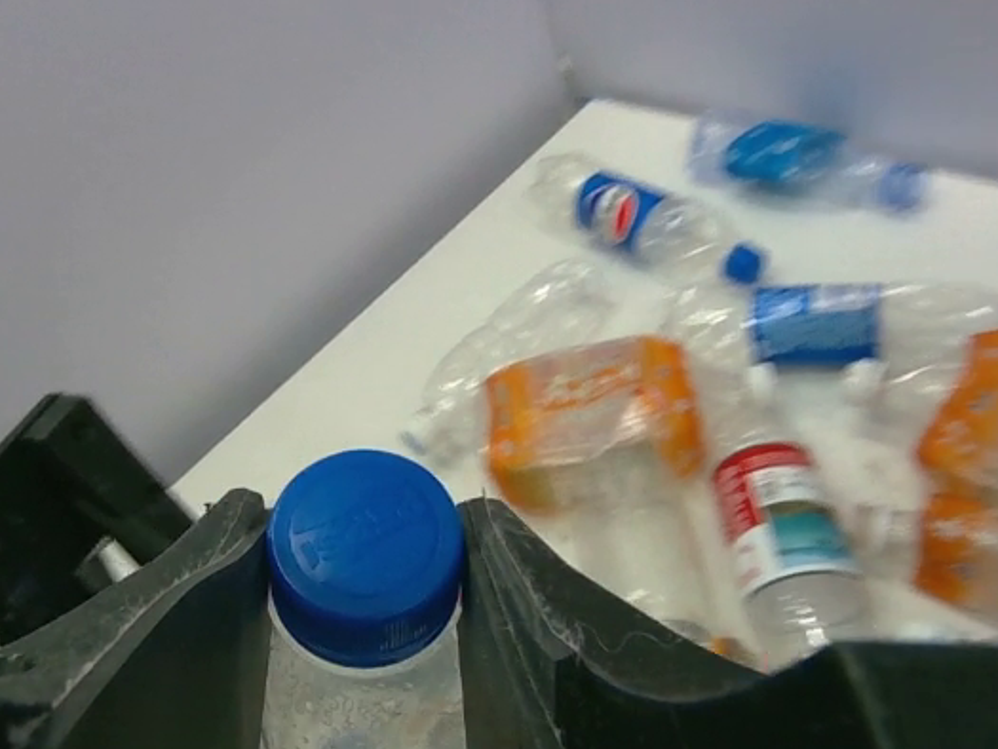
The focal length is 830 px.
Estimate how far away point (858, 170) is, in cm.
64.2
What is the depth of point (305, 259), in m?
0.828
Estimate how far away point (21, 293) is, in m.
0.688
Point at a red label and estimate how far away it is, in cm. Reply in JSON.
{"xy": [776, 453], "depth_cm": 48.2}
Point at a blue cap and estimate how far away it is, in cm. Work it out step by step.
Position in the image: (362, 533)
Opposite edges: (365, 451), (365, 666)
Apparent size = 666 - 451 = 215 px
Actual size ≈ 3.1 cm
Distance from the camera = focal length * actual size / apparent size = 830 * 3.1 / 215 = 12.0 cm
